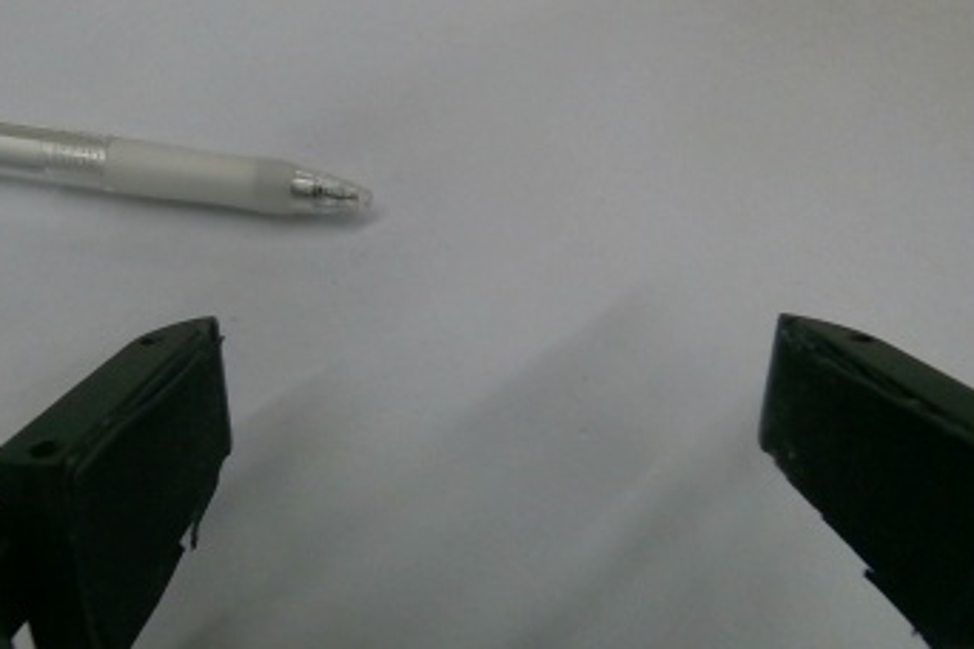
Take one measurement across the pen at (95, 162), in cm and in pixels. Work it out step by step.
Physical span ≈ 1.2 cm
Opposite edges: (92, 190), (100, 134)
Span in pixels = sqrt((100 - 92)^2 + (190 - 134)^2) = 57 px
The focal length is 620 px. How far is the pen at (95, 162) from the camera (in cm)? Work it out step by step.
Depth = focal length * physical span / span in pixels = 620 * 1.2 / 57 = 13.1 cm
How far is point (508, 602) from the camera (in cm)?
10.3
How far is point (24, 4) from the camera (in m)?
0.16
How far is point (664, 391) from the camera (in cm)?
12.1
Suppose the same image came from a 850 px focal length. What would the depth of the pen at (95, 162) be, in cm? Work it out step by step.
Depth = focal length * physical span / span in pixels = 850 * 1.2 / 57 = 17.9 cm
